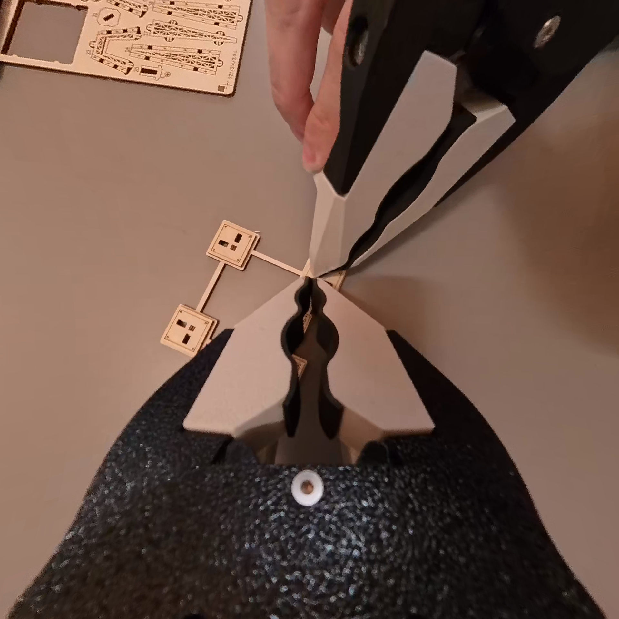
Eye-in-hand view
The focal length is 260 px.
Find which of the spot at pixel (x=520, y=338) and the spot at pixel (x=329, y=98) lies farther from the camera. spot at pixel (x=520, y=338)
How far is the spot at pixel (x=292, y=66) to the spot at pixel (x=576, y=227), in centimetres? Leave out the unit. 20.5
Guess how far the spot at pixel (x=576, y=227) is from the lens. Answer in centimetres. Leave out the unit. 17.4
